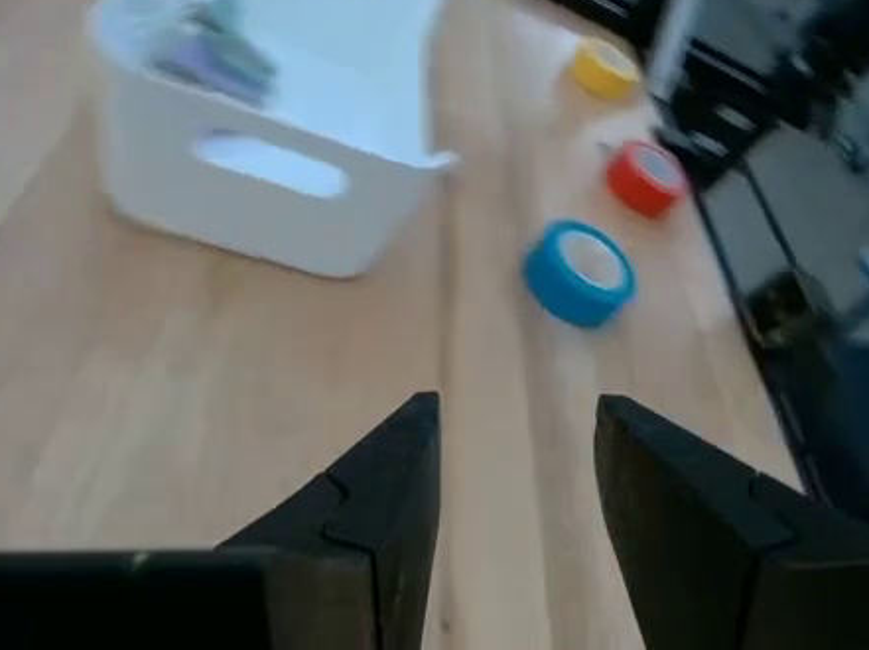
1. Can you tell whether the red roll at (643,168) is broader than 0.9 inches?
Yes
2. The blue roll at (578,268): how wide? Roughly is fine.
Approx. 2 inches
3. Estimate the camera's range to the blue roll at (578,268). Roughly is fine.
Approx. 14 inches
4. Of the two, the white bin at (288,180) and the red roll at (643,168), which one is farther back?
The red roll
5. Give the 3D distance separating the blue roll at (578,268) and the red roll at (643,168). Roughly is fine.
Approx. 6 inches
